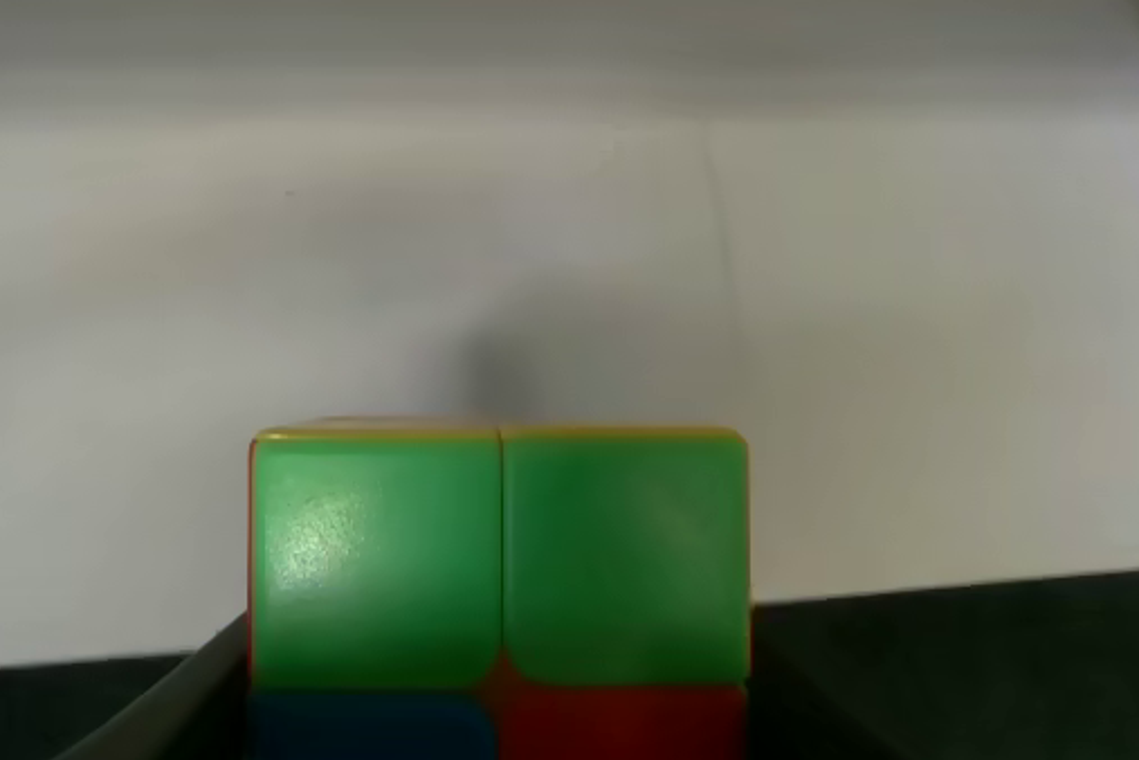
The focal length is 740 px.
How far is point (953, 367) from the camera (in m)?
0.233
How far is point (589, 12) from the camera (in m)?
0.261
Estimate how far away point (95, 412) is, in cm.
19.8
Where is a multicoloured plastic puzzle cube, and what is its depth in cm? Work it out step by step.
Pixel: (499, 567)
Edge pixels: (250, 601), (746, 601)
Size in the image = 746 - 250 = 496 px
Real size ≈ 5.3 cm
Depth = focal length · real size / size in the image = 740 · 5.3 / 496 = 7.9 cm
